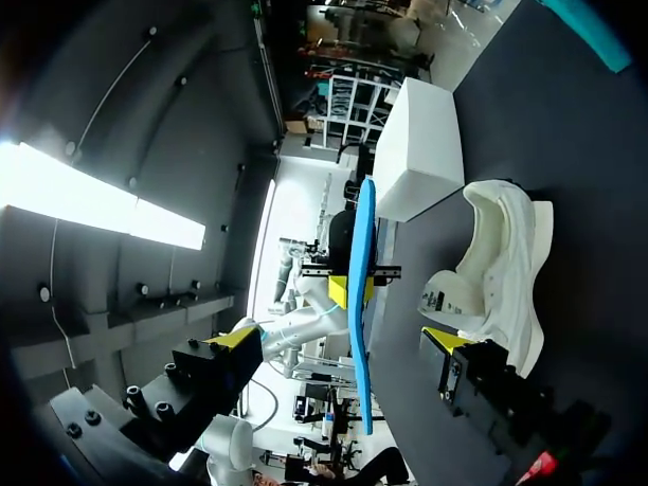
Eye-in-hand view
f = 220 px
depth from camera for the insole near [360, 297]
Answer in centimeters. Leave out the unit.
16.4
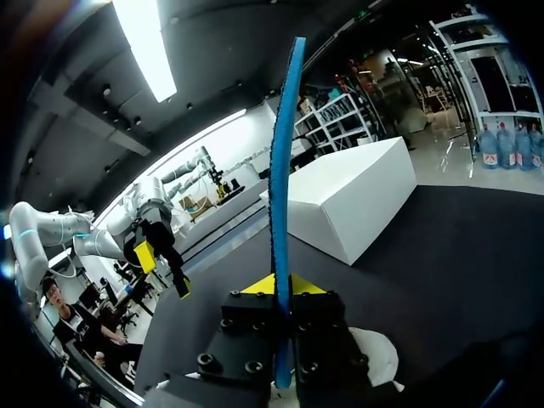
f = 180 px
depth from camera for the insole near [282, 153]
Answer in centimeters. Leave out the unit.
7.1
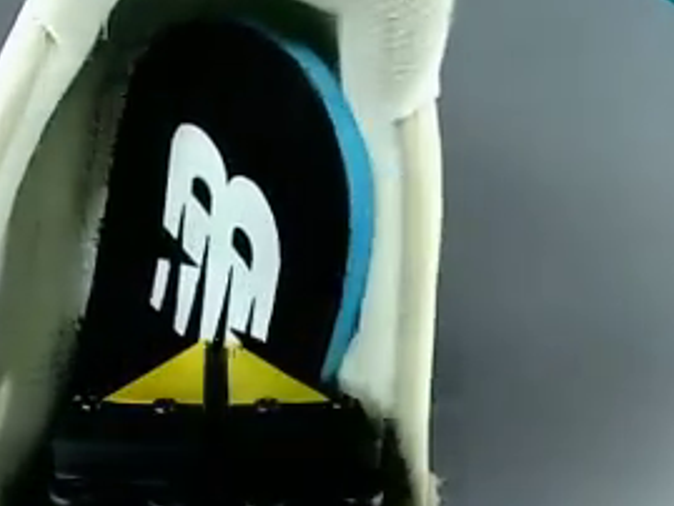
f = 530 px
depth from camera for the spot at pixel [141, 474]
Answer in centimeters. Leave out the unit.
6.8
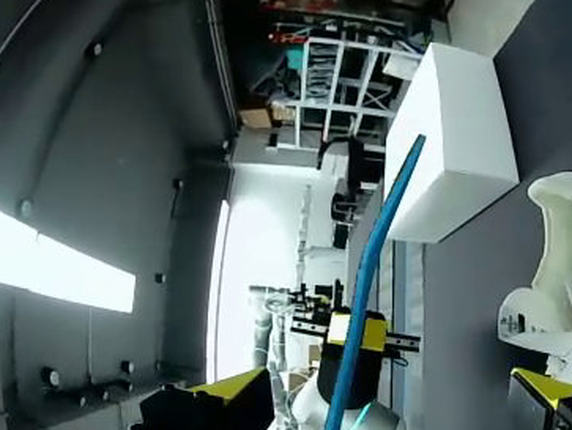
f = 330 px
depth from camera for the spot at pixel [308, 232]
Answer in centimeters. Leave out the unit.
454.5
